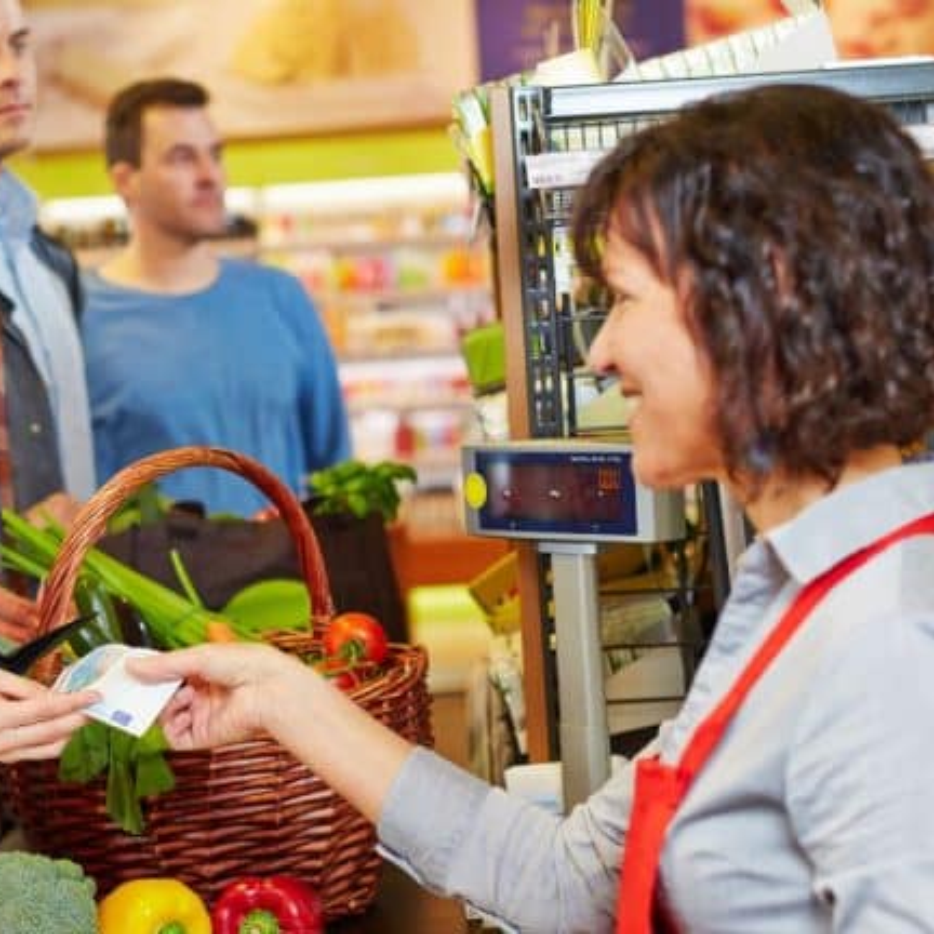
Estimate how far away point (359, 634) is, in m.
2.348
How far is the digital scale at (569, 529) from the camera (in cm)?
206.2
